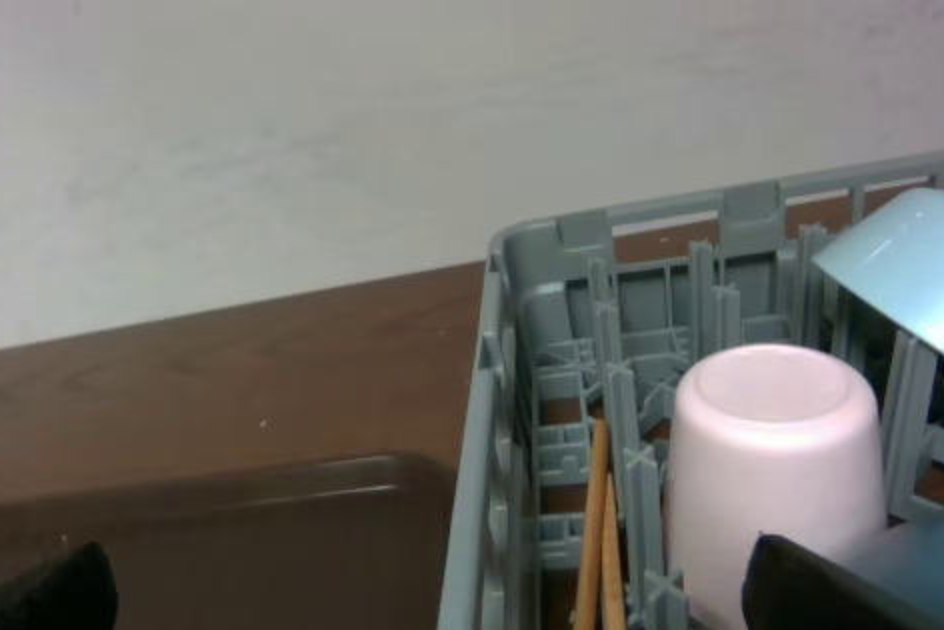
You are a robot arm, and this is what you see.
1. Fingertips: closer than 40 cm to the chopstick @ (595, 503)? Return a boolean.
True
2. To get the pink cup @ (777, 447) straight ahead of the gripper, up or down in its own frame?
Down.
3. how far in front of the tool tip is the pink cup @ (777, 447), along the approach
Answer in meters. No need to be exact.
0.09 m.
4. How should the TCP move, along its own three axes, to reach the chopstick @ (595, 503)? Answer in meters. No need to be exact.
Right by 0.08 m; down by 0.11 m; forward by 0.16 m.
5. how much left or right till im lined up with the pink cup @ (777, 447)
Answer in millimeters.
Right by 105 mm.
